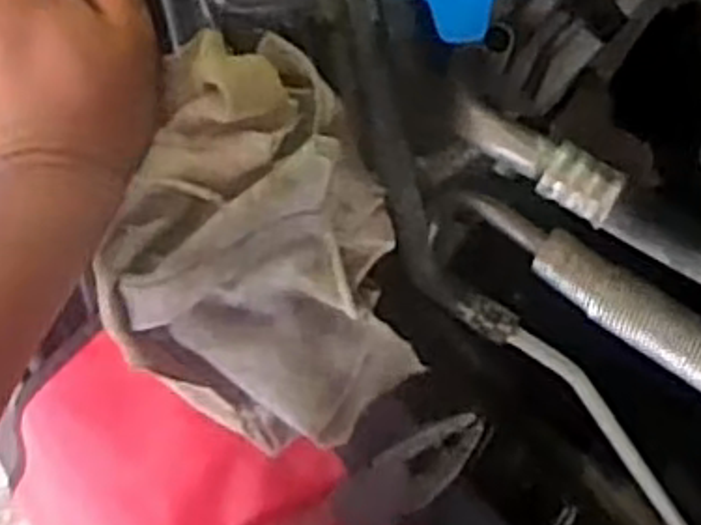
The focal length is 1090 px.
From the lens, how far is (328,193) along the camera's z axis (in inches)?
17.46

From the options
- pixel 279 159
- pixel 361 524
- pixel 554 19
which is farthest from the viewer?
pixel 554 19

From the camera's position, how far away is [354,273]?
464 millimetres

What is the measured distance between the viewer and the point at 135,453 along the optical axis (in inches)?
20.23

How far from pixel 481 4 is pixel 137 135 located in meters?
0.149

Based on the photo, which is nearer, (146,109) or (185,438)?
(146,109)

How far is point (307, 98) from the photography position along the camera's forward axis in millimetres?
441

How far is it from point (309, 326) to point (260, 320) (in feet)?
0.068

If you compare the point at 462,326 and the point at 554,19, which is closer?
the point at 462,326

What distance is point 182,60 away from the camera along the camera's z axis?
0.451 meters

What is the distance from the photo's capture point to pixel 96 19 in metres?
0.429

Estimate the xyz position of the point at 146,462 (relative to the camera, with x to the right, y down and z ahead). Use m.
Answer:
(-0.095, 0.093, 0.514)

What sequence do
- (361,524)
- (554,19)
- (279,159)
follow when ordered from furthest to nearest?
(554,19) → (361,524) → (279,159)

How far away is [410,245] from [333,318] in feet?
0.150

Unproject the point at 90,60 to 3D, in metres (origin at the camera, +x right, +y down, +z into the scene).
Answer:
(-0.101, -0.079, 0.424)

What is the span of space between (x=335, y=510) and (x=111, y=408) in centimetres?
11.6

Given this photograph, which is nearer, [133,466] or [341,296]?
[341,296]

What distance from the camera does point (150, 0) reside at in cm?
44.4

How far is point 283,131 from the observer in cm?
43.2

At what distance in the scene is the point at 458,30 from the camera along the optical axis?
1.385ft

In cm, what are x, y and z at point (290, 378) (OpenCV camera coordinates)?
(-2.5, 4.8, 46.1)

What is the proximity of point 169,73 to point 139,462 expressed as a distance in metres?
0.184

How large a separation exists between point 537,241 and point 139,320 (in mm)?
177
